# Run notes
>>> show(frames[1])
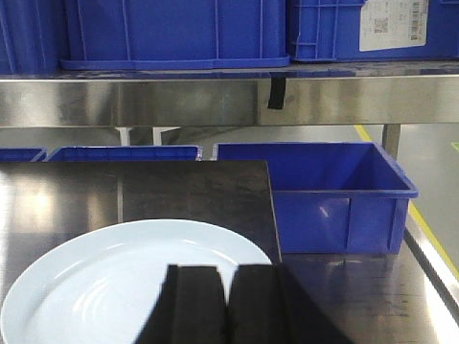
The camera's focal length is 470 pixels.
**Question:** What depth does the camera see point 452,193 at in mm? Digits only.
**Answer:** 2086

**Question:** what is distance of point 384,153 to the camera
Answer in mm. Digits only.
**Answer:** 1325

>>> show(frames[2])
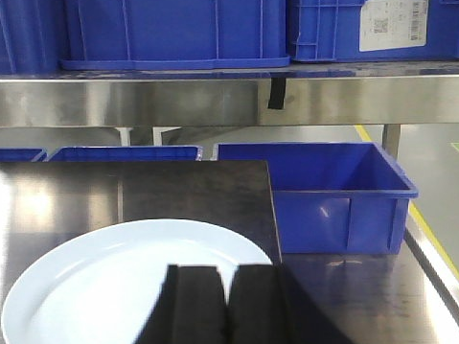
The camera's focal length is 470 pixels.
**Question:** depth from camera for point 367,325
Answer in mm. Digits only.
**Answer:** 972

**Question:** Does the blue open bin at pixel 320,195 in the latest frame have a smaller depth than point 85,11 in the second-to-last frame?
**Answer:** nope

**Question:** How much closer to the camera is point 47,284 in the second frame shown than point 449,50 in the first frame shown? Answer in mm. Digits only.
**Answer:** 395

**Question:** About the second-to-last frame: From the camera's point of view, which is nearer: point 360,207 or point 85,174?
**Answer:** point 85,174

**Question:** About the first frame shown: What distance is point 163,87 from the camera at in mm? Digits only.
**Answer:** 572

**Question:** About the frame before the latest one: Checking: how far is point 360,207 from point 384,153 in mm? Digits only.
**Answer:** 242

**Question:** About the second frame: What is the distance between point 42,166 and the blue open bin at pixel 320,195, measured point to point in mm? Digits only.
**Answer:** 718

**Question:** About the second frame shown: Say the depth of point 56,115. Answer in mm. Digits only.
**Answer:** 594

